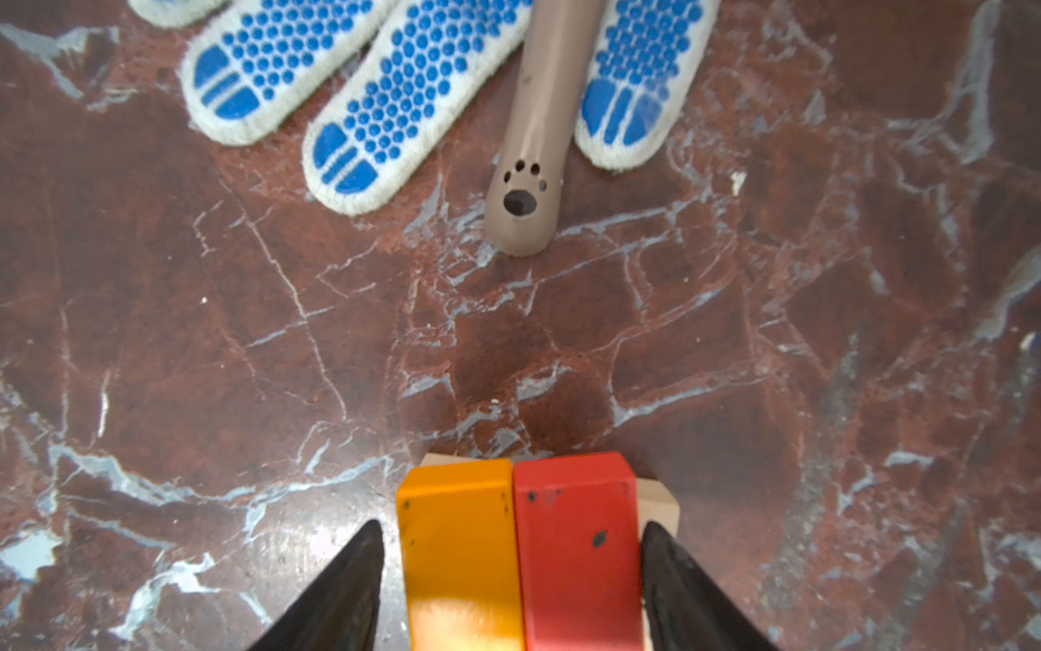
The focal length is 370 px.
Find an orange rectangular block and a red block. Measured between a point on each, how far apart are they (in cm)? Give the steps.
Orange rectangular block: at (457, 525), depth ≈ 8.8 cm
Red block: at (572, 493), depth ≈ 8.7 cm
Gap in the image plane ≈ 2.8 cm
Depth gap = 8.8 - 8.7 = 0.1 cm
Straight-line distance = √(gap in the image plane² + depth gap²) = √(2.8² + 0.1²) = 2.8 cm
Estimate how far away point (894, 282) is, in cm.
11.2
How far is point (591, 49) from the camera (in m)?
0.101
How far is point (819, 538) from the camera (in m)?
0.119
